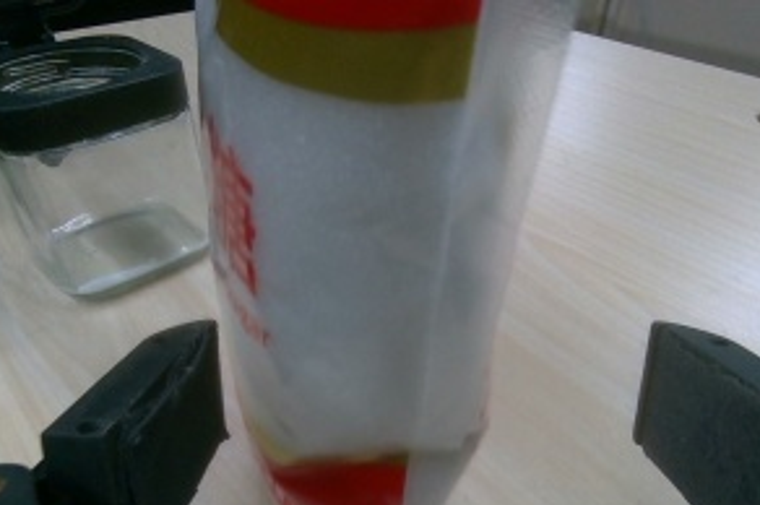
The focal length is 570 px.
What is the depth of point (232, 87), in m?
0.070
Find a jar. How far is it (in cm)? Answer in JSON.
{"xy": [71, 105], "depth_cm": 18.8}
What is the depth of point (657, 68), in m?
0.457
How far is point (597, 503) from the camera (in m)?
0.166
